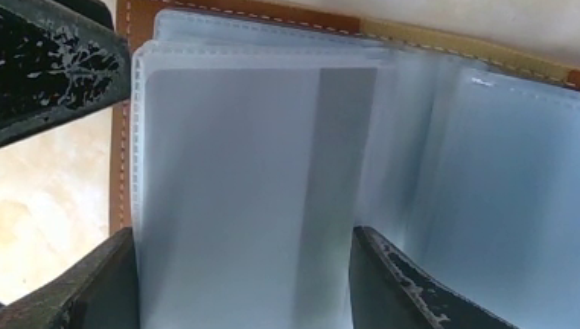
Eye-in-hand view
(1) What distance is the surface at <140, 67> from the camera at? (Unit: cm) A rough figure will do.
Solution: 12 centimeters
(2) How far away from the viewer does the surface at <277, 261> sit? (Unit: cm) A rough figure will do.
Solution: 14 centimeters
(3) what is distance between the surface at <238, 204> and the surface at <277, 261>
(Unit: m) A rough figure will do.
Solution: 0.02 meters
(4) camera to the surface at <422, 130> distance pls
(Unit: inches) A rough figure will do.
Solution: 5 inches
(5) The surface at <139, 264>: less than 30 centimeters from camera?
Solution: yes
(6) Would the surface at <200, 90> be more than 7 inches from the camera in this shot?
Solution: no
